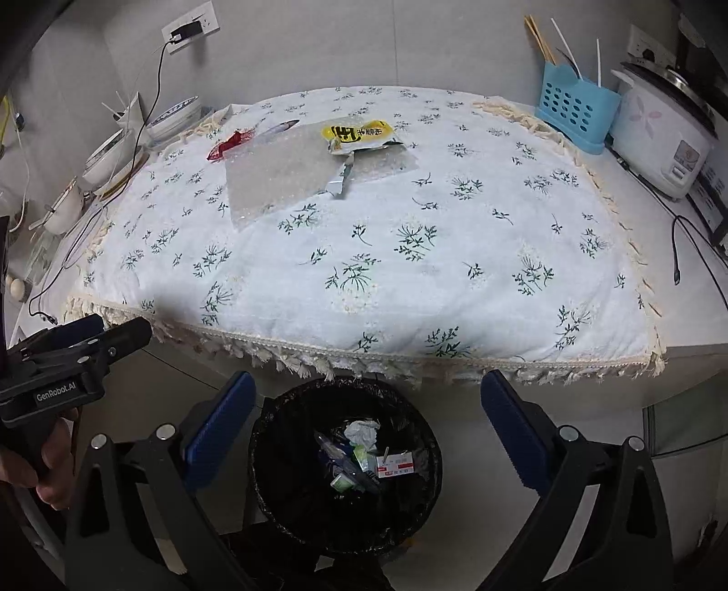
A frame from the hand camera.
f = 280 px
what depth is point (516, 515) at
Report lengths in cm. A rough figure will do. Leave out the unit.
67
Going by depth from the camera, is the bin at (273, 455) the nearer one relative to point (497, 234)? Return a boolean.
false
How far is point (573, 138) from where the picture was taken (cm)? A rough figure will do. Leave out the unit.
34
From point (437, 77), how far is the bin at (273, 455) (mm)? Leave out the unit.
771
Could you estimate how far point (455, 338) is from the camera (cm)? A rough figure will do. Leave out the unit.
19
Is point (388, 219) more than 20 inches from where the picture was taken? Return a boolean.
false
